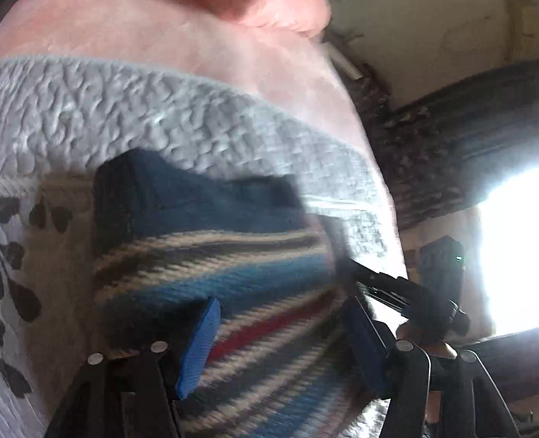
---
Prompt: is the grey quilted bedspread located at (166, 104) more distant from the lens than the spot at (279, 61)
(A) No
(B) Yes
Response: A

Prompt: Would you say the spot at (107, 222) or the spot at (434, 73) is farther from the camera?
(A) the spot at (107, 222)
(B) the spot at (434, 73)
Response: B

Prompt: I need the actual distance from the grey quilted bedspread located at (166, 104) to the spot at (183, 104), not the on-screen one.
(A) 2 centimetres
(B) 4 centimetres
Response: A

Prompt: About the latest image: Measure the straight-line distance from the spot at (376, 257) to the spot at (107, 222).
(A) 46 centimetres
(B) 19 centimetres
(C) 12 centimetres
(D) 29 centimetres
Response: A

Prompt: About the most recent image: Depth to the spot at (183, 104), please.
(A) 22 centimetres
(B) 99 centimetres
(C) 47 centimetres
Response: A

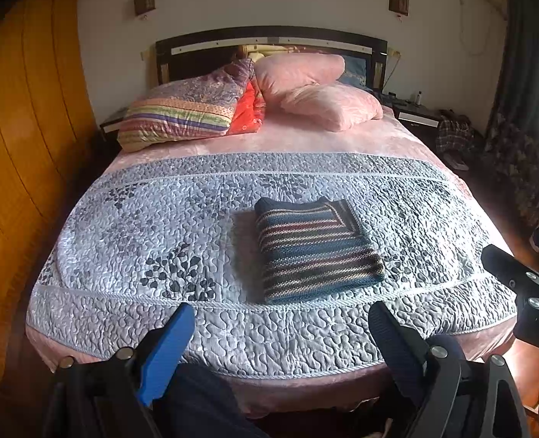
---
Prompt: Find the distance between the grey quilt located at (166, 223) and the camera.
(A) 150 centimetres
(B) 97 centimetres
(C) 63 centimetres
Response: C

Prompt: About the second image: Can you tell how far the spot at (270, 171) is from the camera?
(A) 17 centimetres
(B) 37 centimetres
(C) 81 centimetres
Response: C

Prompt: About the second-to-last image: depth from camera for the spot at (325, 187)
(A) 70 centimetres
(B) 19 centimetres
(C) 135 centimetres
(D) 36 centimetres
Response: D

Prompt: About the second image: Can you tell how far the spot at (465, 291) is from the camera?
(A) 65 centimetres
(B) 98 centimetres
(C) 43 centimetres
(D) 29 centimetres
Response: C

